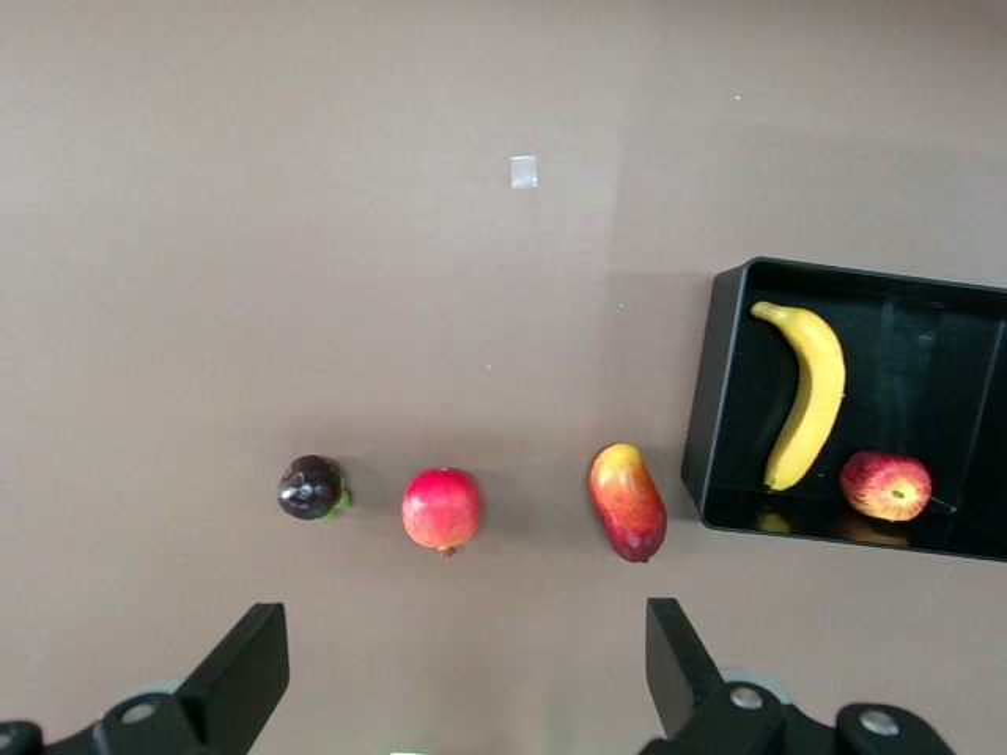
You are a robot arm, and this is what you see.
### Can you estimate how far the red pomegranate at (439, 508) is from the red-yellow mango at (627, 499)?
178 mm

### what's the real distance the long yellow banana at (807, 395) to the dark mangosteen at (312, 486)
486 mm

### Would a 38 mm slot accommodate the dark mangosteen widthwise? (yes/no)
No

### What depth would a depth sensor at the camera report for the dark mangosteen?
581 mm

